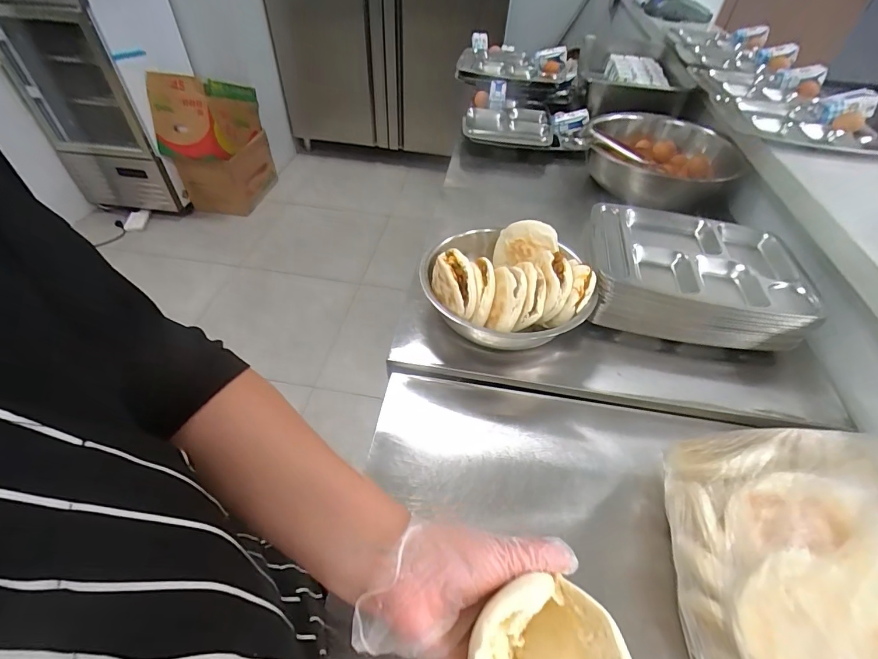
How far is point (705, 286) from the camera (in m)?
0.68
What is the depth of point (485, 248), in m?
0.62
